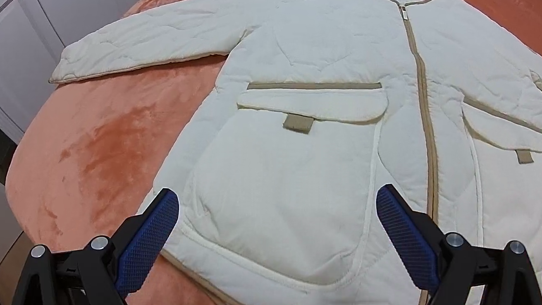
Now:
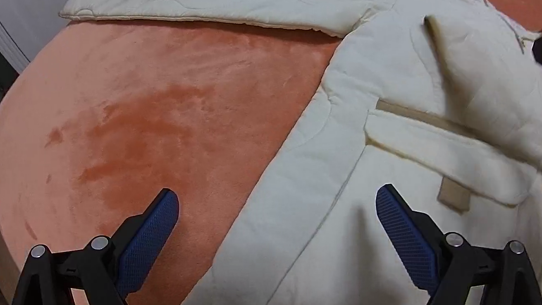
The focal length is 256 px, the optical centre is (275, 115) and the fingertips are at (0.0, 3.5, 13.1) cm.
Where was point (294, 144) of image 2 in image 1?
[195, 117]
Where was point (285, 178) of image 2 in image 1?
[189, 134]
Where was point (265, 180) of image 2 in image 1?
[179, 139]
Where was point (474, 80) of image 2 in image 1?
[325, 52]
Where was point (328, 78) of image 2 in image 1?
[217, 81]
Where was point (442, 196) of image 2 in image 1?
[286, 125]
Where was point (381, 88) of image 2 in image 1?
[250, 76]
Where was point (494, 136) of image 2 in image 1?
[343, 83]
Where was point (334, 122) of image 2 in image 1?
[218, 101]
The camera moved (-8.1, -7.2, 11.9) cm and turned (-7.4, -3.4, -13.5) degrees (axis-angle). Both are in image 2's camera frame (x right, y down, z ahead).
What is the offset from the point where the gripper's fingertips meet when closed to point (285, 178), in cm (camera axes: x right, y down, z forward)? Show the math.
In image 1: (189, 134)
Lens distortion: small
Corrected for the turn = (189, 134) rotated by (7.4, 3.4, 13.5) degrees = (207, 83)
Shift in y = 83 − 178 = -95 px
Pixels from centre = 83 − 115 = -32 px
Depth = (focal length × move down − pixels from centre × move ahead) ÷ shift = (256 × (-7.2) − (-32) × 11.9) ÷ (-95) = (-1843.2 − (-380.8)) ÷ (-95) = -1462.4 ÷ (-95) = 15.4 cm
Right of the camera = (x − centre x) × depth ÷ focal length = (285 − 275) × 15.4 ÷ 256 = 0.6 cm
Down from the camera = (y − centre y) × depth ÷ focal length = (178 − 115) × 15.4 ÷ 256 = 3.8 cm
Offset = (right, down, depth) − fingertips = (0.6, 3.8, 15.4) − (0.0, 3.5, 13.1) = (0.6, 0.3, 2.3) cm
Is that point where the fingertips would close? no
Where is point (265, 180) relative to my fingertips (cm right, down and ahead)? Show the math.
In image 1: (179, 139)
Lens distortion: small
Corrected for the turn = (179, 139) rotated by (7.4, 3.4, 13.5) degrees = (197, 85)
Shift in y = 85 − 180 = -95 px
Pixels from centre = 85 − 115 = -30 px
Depth = (focal length × move down − pixels from centre × move ahead) ÷ shift = (256 × (-7.2) − (-30) × 11.9) ÷ (-95) = (-1843.2 − (-357)) ÷ (-95) = -1486.2 ÷ (-95) = 15.6 cm
Right of the camera = (x − centre x) × depth ÷ focal length = (265 − 275) × 15.6 ÷ 256 = -0.6 cm
Down from the camera = (y − centre y) × depth ÷ focal length = (180 − 115) × 15.6 ÷ 256 = 4.0 cm
Offset = (right, down, depth) − fingertips = (-0.6, 4.0, 15.6) − (0.0, 3.5, 13.1) = (-0.6, 0.5, 2.5) cm
Is that point where the fingertips would close? no
